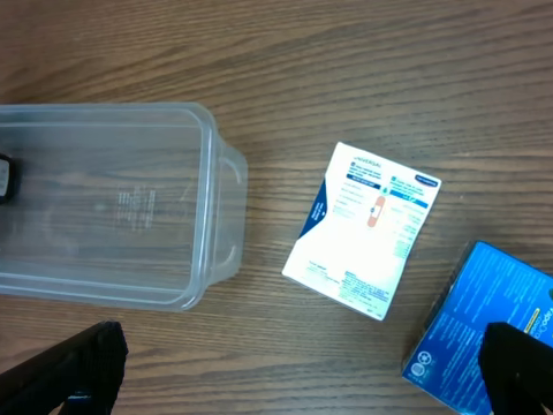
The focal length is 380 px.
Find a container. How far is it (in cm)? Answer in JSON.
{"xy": [118, 231], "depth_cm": 35.4}
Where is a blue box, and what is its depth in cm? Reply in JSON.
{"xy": [501, 289], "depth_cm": 25.4}
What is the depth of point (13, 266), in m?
0.38
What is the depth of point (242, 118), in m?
0.34
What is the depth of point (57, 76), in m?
0.39
